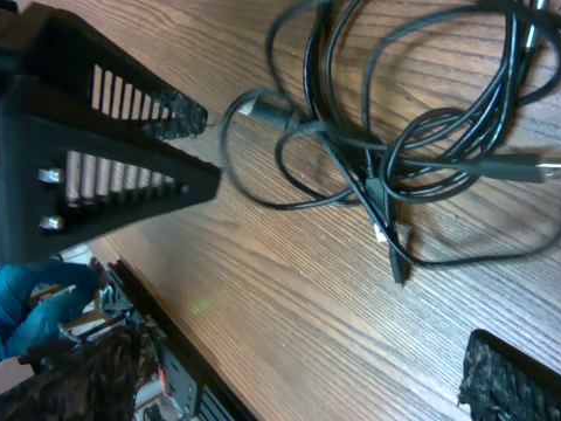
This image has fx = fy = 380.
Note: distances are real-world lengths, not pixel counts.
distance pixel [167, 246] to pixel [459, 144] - 37.2 centimeters
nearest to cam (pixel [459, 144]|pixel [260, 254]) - pixel [459, 144]
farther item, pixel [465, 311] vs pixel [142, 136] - pixel [465, 311]
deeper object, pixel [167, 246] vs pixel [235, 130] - pixel [167, 246]
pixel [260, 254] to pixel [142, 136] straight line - 21.7 centimeters
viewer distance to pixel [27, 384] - 6.7 centimeters
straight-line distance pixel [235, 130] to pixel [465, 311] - 22.9 centimeters
